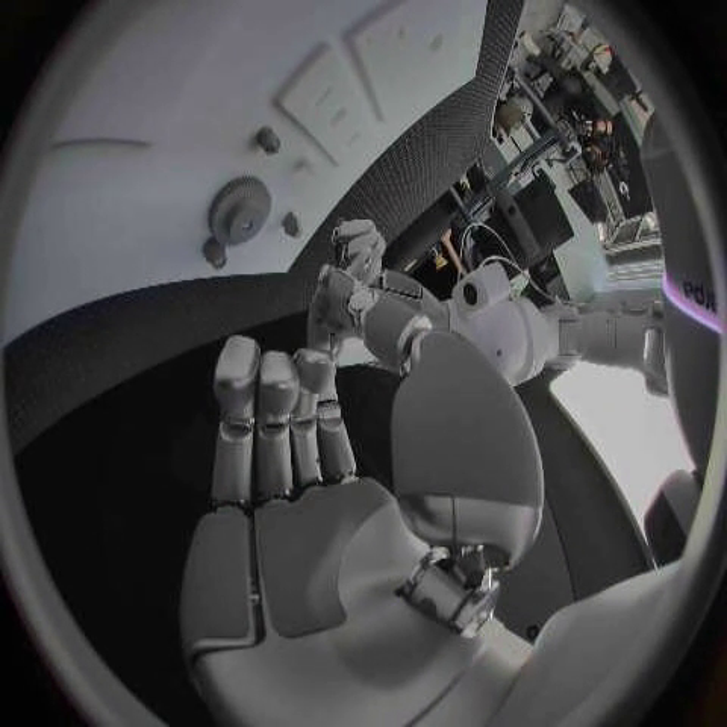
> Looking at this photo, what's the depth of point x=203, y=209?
12 cm
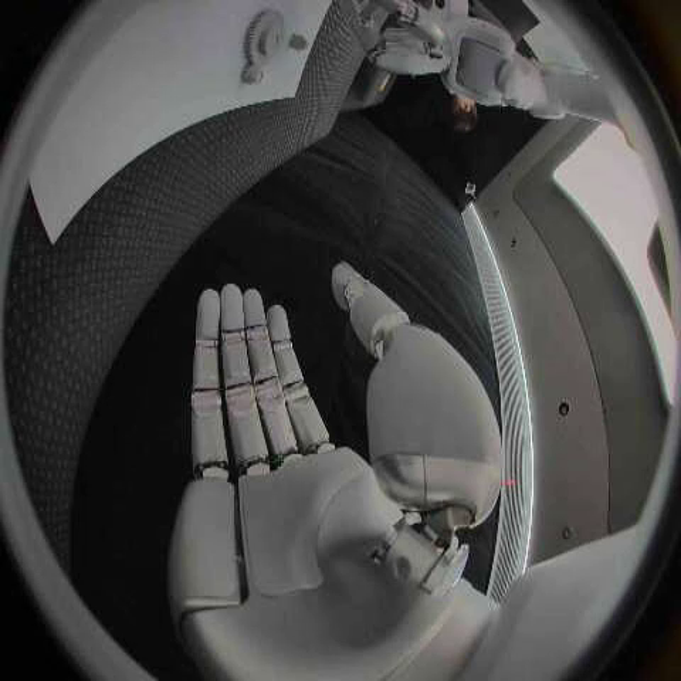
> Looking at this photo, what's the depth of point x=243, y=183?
28 cm
